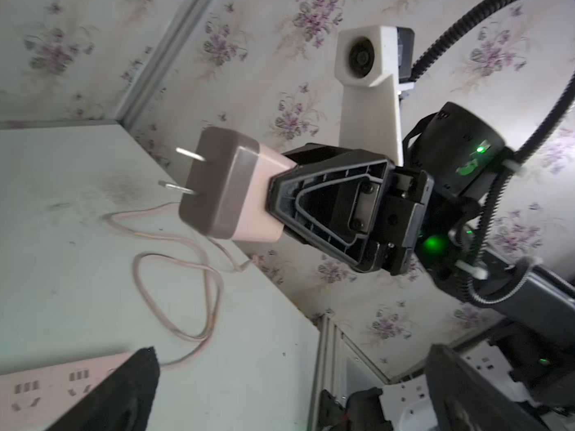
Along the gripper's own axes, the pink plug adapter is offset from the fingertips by 2.6 centimetres left, 4.3 centimetres up and 4.0 centimetres forward.
